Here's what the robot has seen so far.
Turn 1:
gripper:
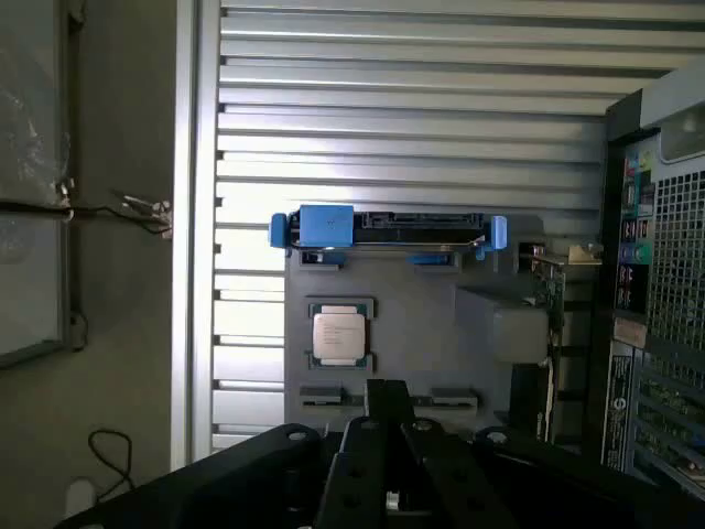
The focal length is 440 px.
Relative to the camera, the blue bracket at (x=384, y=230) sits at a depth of 21.7 centimeters.
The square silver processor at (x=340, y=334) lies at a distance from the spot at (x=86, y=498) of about 136.9 centimeters.
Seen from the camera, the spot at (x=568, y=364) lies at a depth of 37.5 centimeters.
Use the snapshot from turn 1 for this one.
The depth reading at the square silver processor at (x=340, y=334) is 35.5 centimeters.
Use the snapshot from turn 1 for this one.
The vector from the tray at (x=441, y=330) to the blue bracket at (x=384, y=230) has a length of 17.6 centimeters.
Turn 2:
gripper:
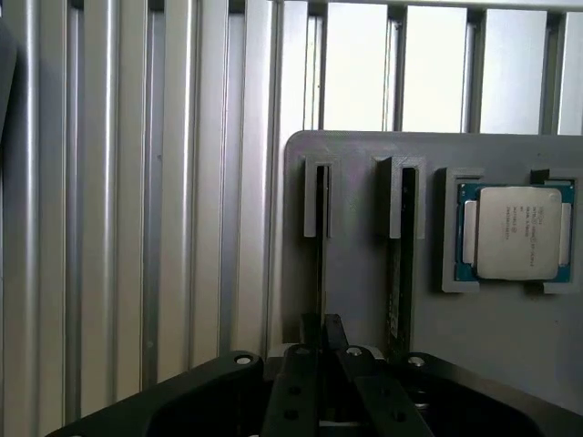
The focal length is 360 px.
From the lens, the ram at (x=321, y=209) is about 15.4 centimeters away.
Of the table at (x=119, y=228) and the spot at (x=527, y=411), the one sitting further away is the table at (x=119, y=228).
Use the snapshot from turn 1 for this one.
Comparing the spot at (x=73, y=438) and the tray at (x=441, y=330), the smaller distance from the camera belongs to the tray at (x=441, y=330).
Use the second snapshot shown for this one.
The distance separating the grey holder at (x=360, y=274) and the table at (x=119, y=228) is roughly 12.3 centimeters.
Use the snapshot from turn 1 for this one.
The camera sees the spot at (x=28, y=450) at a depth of 129.2 centimeters.
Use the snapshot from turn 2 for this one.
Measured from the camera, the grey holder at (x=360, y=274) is 17.5 centimeters away.
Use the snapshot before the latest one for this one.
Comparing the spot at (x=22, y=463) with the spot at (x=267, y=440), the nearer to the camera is the spot at (x=267, y=440).
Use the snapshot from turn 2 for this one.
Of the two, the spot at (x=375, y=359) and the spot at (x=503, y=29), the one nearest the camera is the spot at (x=375, y=359).
